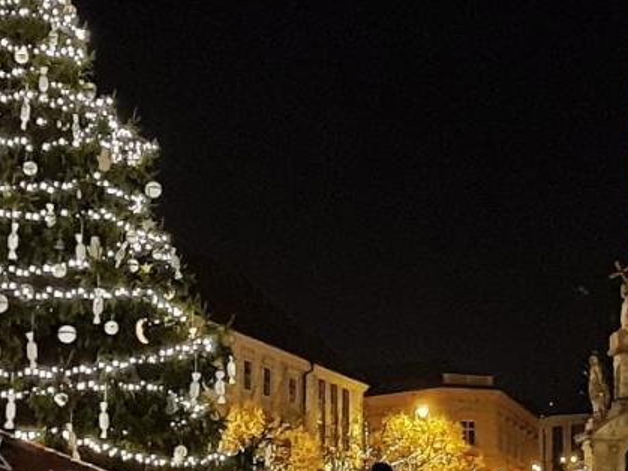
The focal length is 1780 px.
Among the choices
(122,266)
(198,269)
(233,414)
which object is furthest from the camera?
(198,269)

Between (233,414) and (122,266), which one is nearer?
(122,266)

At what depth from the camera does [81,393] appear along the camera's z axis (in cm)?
2527

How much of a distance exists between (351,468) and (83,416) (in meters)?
48.3

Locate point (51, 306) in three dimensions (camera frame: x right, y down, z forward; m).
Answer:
(-3.60, 0.98, 25.29)

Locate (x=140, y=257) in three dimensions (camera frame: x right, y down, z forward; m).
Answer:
(-2.58, 0.32, 27.25)

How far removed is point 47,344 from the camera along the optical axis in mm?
25568

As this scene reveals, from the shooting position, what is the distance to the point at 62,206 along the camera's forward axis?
25.7 meters

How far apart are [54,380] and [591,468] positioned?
23.7 metres

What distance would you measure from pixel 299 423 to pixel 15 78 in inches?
1977

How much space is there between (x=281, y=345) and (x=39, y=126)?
54.7m

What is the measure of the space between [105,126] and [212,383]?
13.4 ft

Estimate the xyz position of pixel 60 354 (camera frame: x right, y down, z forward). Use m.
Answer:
(-3.51, 1.66, 25.53)

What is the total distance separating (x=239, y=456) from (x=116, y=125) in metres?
5.22

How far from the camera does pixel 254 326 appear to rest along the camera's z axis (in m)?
77.7

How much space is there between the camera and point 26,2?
88.0 feet

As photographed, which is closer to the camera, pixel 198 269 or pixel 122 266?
pixel 122 266

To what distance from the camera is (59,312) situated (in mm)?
25360

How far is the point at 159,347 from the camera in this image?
25.9 m

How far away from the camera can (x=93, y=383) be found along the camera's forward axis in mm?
25169

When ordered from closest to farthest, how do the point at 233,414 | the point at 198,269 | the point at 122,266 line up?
the point at 122,266 → the point at 233,414 → the point at 198,269

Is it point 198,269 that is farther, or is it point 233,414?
point 198,269

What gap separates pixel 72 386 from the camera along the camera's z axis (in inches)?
987
